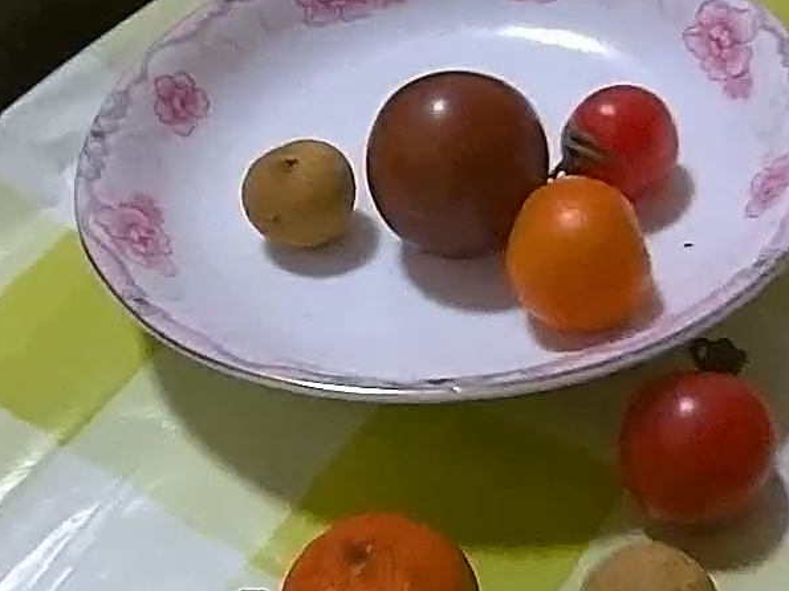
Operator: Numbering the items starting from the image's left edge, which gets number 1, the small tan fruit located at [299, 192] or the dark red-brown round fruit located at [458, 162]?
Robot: the small tan fruit
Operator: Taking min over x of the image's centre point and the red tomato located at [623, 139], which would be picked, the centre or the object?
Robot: the centre
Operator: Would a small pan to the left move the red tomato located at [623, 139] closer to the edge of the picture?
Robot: yes
